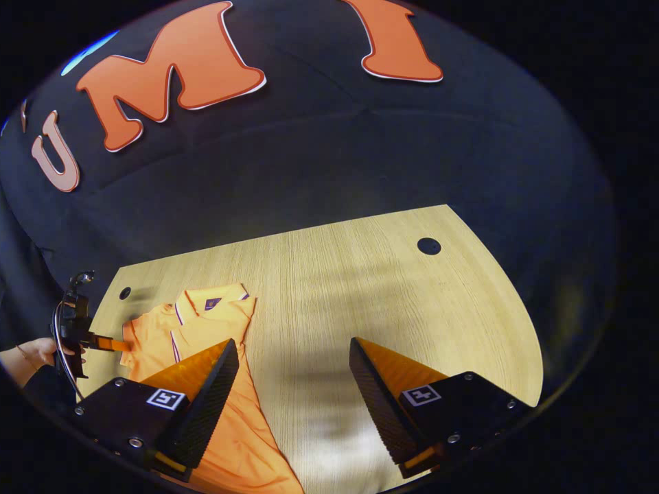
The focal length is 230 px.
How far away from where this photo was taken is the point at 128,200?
348mm

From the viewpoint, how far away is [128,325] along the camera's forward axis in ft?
1.08

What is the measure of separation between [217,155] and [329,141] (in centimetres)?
20.3

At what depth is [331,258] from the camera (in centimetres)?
45.6

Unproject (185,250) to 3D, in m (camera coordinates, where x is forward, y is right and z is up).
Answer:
(0.531, -0.404, -0.010)

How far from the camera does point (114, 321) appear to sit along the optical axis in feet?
1.16

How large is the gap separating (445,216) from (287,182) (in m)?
0.39

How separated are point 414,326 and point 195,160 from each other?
0.50 metres

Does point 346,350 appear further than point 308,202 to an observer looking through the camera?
No

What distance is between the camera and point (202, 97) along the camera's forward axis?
227 mm

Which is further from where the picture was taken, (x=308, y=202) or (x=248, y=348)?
(x=308, y=202)

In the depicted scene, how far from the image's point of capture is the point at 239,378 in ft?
0.88

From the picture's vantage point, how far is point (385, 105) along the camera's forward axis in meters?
0.30

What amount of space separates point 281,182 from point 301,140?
0.358 ft

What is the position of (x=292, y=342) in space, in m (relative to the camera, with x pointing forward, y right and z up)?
(0.320, -0.053, -0.174)

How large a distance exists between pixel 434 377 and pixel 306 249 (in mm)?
420

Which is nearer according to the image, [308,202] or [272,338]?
[272,338]

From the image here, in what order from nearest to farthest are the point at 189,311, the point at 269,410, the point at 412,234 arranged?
the point at 269,410 < the point at 189,311 < the point at 412,234

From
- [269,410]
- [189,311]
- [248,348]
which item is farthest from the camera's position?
[189,311]

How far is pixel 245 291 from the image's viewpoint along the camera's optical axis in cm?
40.6

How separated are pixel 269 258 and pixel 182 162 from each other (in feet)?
0.99

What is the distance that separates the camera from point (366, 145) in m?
0.36

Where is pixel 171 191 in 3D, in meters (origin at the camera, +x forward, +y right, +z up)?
(0.370, -0.328, 0.140)
